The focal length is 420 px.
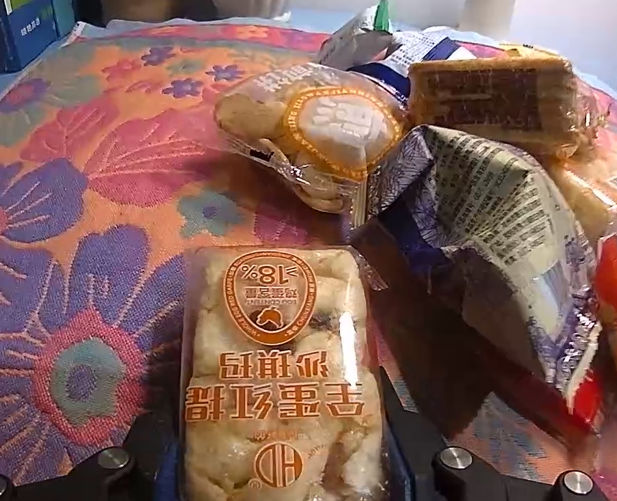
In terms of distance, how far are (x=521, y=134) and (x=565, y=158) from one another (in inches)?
1.88

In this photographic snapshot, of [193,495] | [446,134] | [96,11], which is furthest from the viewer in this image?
[96,11]

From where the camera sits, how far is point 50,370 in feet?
0.379

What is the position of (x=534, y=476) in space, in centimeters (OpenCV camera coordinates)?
(7.6, 7.3, 11.0)

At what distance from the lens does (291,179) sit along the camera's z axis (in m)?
0.158

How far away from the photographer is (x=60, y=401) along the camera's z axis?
109mm

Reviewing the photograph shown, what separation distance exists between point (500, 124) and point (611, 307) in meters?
0.083

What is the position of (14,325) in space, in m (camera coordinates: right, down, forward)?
(-0.106, 0.026, 0.124)

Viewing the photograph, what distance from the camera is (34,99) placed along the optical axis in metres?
0.230

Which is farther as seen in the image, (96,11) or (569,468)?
(96,11)

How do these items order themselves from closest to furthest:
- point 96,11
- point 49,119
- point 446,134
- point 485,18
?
1. point 446,134
2. point 49,119
3. point 485,18
4. point 96,11

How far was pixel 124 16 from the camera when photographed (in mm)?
353

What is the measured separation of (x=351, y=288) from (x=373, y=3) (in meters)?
0.422

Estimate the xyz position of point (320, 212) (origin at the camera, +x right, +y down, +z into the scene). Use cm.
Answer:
(0.5, -1.6, 17.9)

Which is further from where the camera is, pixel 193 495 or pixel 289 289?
pixel 289 289

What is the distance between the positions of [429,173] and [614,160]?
0.495 feet

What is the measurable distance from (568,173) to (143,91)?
245mm

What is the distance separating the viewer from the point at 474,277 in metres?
0.114

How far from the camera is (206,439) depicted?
0.081 meters

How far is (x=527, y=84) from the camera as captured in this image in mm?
144

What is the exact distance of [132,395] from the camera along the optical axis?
116mm

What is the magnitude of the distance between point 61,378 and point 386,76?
21.1 cm

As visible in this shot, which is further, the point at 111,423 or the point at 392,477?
the point at 111,423
